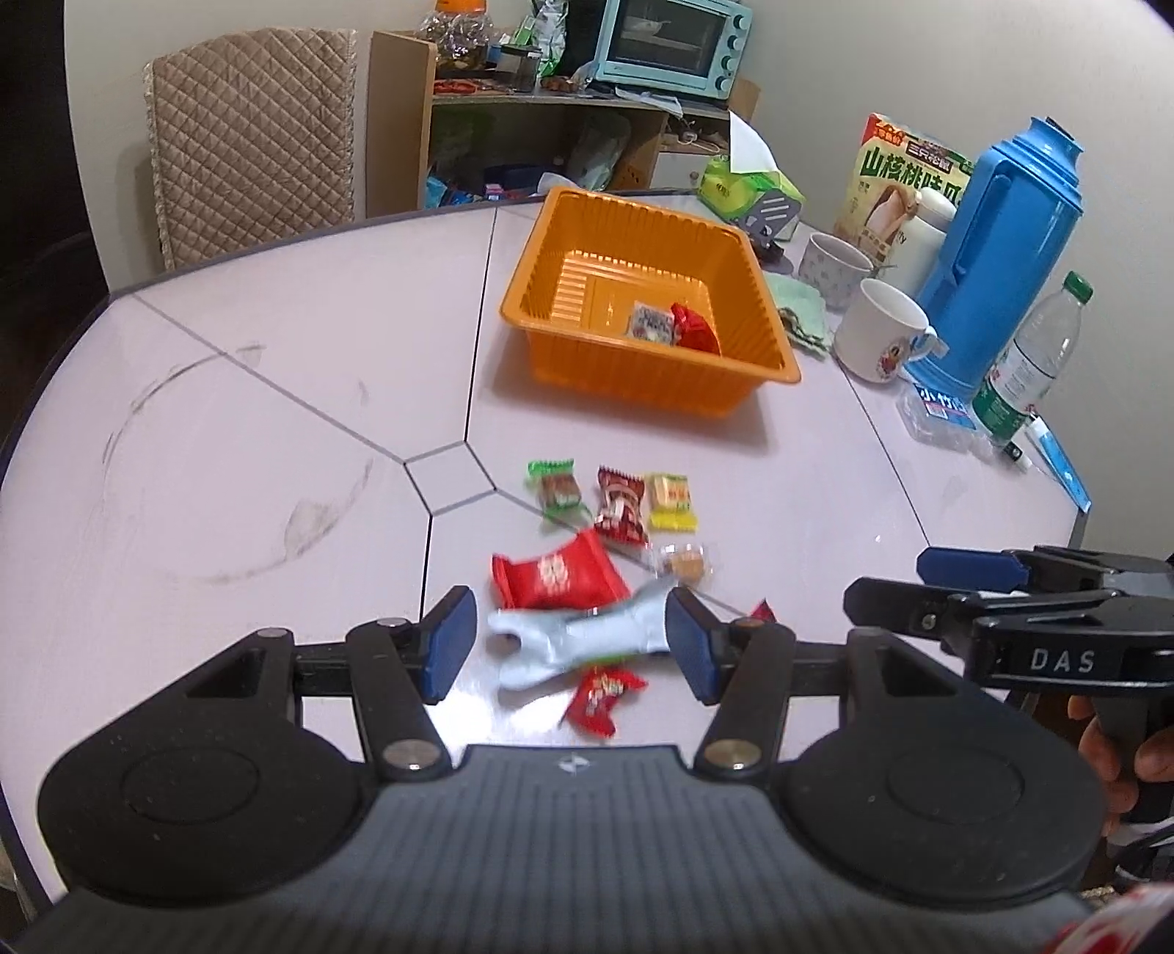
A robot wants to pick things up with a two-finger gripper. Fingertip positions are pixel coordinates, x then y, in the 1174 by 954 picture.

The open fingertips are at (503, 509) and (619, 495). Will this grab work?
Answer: No

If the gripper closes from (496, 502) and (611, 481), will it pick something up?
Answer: No

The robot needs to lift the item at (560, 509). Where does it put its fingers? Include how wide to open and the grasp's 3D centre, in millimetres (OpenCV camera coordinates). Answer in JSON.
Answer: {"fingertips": [[548, 538], [564, 451]], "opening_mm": 70, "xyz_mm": [-10, 18, 341]}

